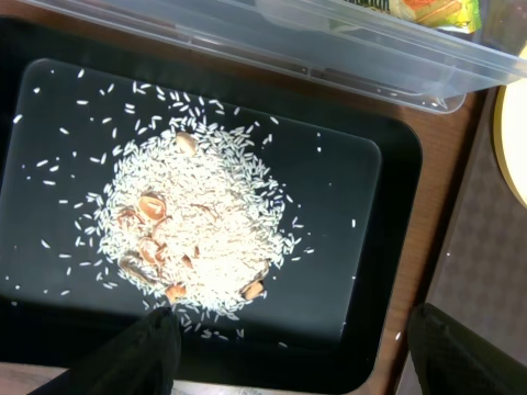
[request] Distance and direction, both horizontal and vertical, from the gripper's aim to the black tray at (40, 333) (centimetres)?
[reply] Left: 16 cm, then down: 11 cm.
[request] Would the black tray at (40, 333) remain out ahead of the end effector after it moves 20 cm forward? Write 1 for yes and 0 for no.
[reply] 0
